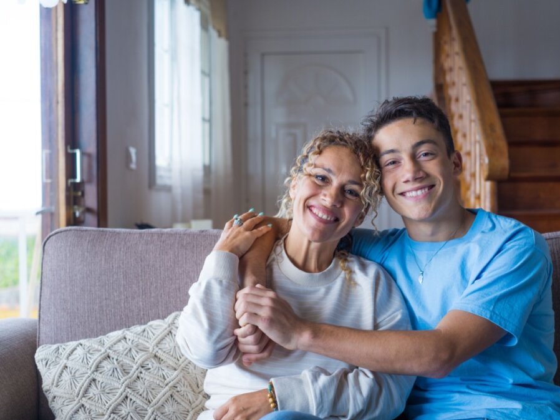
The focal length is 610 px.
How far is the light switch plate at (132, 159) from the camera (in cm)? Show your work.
Edges: (131, 146), (132, 170)
Physical size ≈ 12.2 cm
Size in pixels = √((132 − 131)² + (170 − 146)²) = 24 px
Depth = focal length × physical size / size in pixels = 610 × 12.2 / 24 = 310.1 cm
